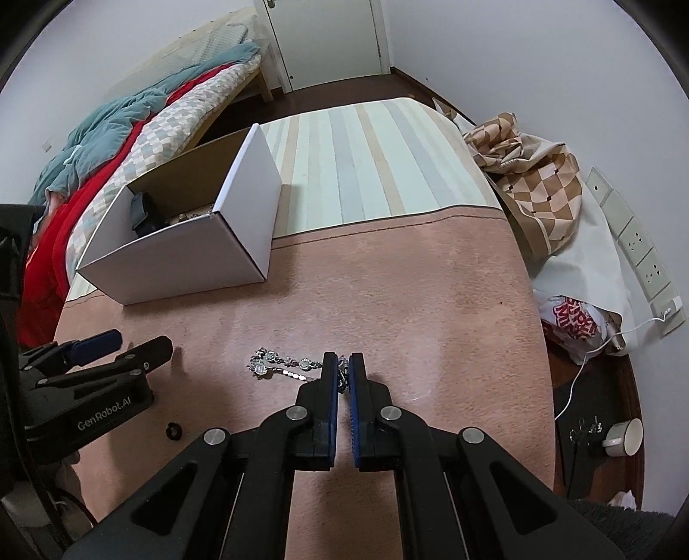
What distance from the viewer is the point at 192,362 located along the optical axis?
0.538ft

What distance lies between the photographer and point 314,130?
0.990 ft

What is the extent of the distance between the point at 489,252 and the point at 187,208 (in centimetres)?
30.3

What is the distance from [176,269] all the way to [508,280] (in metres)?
0.234

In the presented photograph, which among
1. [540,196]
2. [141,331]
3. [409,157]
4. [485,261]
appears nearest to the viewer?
[485,261]

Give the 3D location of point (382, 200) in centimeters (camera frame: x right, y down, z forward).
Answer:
(3.3, -7.6, 21.0)

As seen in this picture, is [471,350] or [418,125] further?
[418,125]

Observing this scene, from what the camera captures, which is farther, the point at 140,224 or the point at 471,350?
the point at 140,224

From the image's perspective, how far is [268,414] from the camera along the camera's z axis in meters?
0.140

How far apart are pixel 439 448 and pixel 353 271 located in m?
0.133

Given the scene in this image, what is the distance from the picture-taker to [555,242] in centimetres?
43.2

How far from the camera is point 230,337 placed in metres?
0.169

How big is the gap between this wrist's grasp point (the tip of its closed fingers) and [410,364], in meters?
0.039

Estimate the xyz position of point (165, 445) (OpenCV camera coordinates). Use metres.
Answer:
(-0.126, 0.109, 0.134)

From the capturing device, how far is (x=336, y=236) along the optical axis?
198 millimetres

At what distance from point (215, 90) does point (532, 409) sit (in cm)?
133.0

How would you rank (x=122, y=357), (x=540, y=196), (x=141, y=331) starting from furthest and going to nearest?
(x=540, y=196) → (x=141, y=331) → (x=122, y=357)

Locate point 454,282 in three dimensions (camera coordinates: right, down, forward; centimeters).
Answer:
(7.3, -0.7, 16.2)

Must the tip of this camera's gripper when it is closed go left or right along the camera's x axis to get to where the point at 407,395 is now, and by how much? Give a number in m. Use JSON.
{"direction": "right", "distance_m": 0.034}

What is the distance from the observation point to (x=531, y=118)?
1.859 feet

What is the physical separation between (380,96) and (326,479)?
6.376 ft

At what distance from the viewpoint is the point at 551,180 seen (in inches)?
17.84

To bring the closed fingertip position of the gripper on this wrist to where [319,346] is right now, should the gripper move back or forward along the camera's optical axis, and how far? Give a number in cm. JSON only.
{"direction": "forward", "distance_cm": 2.7}

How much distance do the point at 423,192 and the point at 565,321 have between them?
0.455 meters

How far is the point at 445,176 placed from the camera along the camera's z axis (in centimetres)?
21.4

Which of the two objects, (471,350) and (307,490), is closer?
(307,490)

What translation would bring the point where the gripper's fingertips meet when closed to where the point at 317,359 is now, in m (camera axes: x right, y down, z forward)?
(-0.016, 0.003, 0.023)
